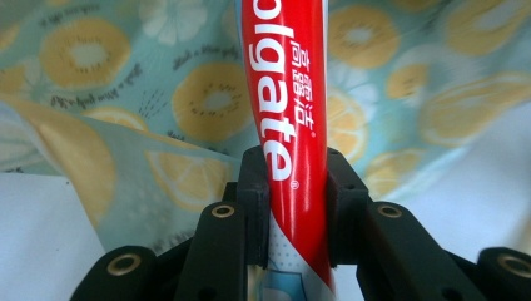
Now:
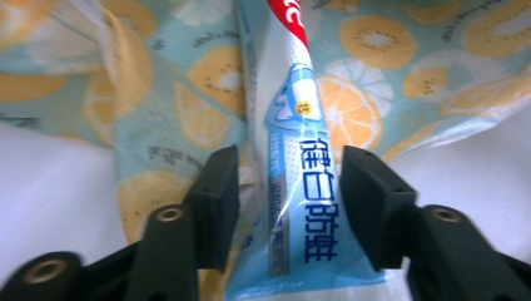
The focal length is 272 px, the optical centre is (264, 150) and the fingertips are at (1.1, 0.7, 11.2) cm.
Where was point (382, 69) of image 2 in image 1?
[366, 69]
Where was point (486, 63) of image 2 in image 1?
[464, 61]
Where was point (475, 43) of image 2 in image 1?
[455, 37]
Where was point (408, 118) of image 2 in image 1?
[392, 123]
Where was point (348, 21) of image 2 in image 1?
[329, 16]
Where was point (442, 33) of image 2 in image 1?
[427, 22]
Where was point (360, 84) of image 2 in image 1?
[343, 89]
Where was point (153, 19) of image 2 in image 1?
[125, 39]
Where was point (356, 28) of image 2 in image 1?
[337, 23]
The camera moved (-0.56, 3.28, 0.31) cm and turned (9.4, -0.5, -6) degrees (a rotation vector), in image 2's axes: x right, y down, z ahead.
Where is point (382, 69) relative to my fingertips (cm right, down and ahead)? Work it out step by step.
In image 1: (366, 69)
Lens distortion: small
Without the rotation = (366, 69) rotated by (-9.4, 0.5, 6) degrees = (371, 126)
Shift in y = 126 - 69 = 57 px
Pixels from centre = 126 - 150 = -24 px
Depth = (focal length × move down - pixels from centre × move ahead) / shift = (272 × 3.28 - (-24) × 0.31) / 57 = (892.16 - (-7.44)) / 57 = 899.6 / 57 = 15.8 cm
Right of the camera = (x - centre x) × depth / focal length = (382 - 264) × 15.8 / 272 = 6.9 cm
Down from the camera = (y - centre y) × depth / focal length = (69 - 150) × 15.8 / 272 = -4.7 cm
Offset = (right, down, depth) - fingertips = (6.9, -4.7, 15.8) - (1.1, 0.7, 11.2) = (5.8, -5.4, 4.6) cm
Between the fingers? no
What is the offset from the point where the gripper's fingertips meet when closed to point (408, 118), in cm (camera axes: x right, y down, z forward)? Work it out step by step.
In image 1: (392, 123)
Lens distortion: small
Without the rotation = (392, 123) rotated by (-9.4, 0.5, 6) degrees = (395, 181)
Shift in y = 181 - 118 = 63 px
Pixels from centre = 181 - 150 = 31 px
Depth = (focal length × move down - pixels from centre × move ahead) / shift = (272 × 3.28 - 31 × 0.31) / 63 = (892.16 - 9.61) / 63 = 882.55 / 63 = 14.0 cm
Right of the camera = (x - centre x) × depth / focal length = (408 - 264) × 14.0 / 272 = 7.4 cm
Down from the camera = (y - centre y) × depth / focal length = (118 - 150) × 14.0 / 272 = -1.6 cm
Offset = (right, down, depth) - fingertips = (7.4, -1.6, 14.0) - (1.1, 0.7, 11.2) = (6.3, -2.3, 2.8) cm
Between the fingers? no
